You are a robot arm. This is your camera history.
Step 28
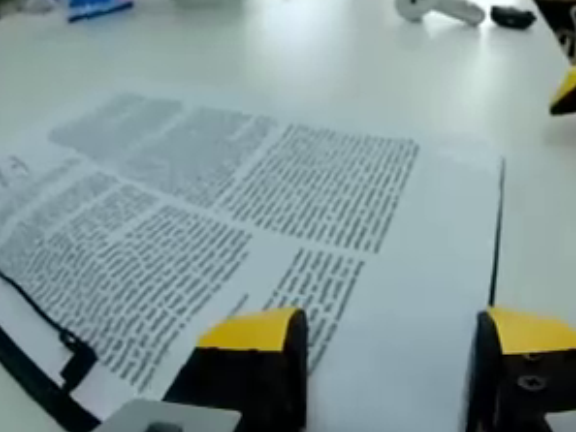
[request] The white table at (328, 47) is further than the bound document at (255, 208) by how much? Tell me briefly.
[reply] Looks like 23.0 cm.
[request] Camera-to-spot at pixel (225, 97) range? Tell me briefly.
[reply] 27.5 cm from the camera.
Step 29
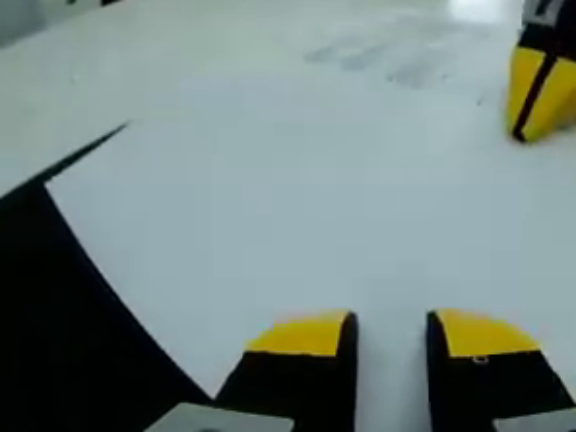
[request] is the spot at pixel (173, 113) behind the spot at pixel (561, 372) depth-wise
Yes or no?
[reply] Yes.
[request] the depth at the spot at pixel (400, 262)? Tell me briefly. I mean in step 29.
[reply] Approximately 14.4 cm.
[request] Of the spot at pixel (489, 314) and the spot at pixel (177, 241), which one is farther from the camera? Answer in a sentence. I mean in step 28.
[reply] That would be the spot at pixel (177, 241).
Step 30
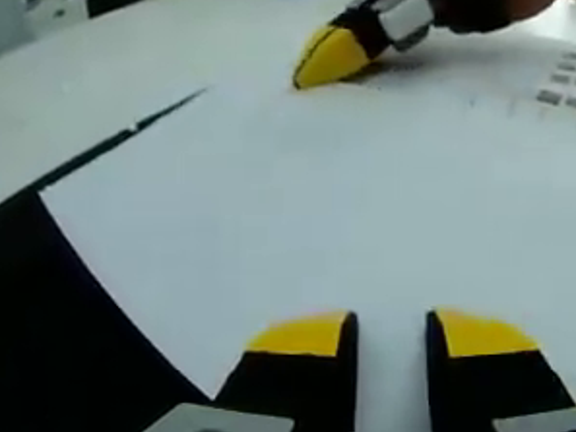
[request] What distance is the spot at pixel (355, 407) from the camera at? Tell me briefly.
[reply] Approximately 10.6 cm.
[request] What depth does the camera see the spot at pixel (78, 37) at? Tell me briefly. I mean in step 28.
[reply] Maybe 51.4 cm.
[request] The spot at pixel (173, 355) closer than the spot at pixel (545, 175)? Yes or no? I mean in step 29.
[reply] Yes.
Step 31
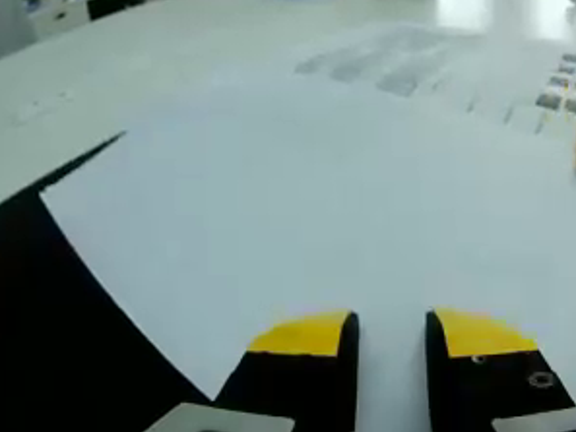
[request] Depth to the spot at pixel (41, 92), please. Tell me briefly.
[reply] Approximately 41.5 cm.
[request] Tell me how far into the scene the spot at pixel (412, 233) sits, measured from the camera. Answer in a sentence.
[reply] It's roughly 15.6 cm from the lens.
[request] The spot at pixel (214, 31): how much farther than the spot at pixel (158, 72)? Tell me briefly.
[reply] Something like 12.2 cm.
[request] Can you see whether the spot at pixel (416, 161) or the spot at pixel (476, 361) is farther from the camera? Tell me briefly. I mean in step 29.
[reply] Looks like the spot at pixel (416, 161).
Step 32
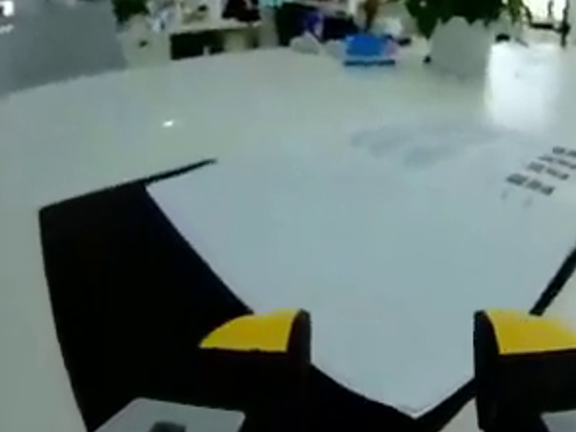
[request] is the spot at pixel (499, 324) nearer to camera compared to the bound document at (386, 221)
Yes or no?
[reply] Yes.
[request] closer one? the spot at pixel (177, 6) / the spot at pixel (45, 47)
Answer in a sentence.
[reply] The closer one is the spot at pixel (45, 47).
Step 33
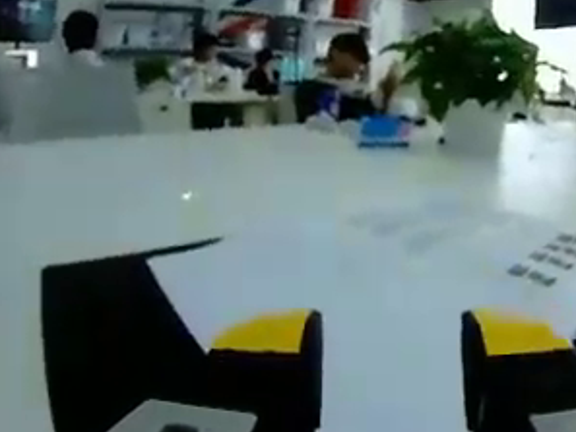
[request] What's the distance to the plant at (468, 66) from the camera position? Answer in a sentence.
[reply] The plant at (468, 66) sits about 72.3 cm away.
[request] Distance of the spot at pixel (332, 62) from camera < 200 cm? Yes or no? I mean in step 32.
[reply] Yes.
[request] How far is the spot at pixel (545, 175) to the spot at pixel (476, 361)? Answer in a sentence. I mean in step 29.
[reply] The distance is about 11.9 cm.
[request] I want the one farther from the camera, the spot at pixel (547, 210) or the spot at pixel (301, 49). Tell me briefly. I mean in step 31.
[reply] Probably the spot at pixel (301, 49).
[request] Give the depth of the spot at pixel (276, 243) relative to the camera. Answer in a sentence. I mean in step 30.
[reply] The spot at pixel (276, 243) sits about 16.4 cm away.
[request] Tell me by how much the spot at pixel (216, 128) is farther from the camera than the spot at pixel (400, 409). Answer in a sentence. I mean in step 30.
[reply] Depth difference is 14.8 cm.
